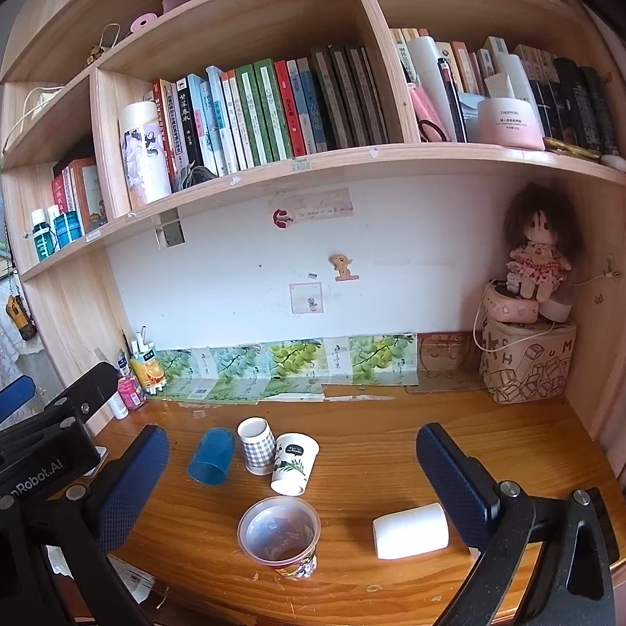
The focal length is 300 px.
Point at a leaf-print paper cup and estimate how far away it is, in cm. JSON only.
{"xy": [293, 463], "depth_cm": 42.0}
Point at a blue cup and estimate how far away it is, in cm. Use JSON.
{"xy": [211, 455], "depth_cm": 46.5}
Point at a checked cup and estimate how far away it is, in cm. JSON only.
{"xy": [258, 446], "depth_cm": 45.7}
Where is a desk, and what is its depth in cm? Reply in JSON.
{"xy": [386, 458], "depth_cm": 45.9}
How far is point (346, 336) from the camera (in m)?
0.66
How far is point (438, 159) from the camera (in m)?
0.23
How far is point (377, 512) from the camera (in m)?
0.37
